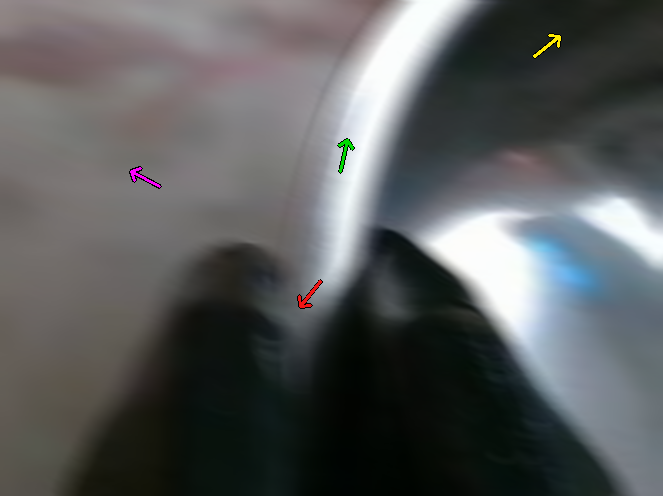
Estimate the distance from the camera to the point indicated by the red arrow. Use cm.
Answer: 8.5 cm
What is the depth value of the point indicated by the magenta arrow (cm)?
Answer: 15.7 cm
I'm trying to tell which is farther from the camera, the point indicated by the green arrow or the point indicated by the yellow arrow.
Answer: the point indicated by the yellow arrow
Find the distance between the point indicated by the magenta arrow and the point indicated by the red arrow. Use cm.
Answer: 8.1 cm
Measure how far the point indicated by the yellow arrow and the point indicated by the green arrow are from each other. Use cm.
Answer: 5.4 cm
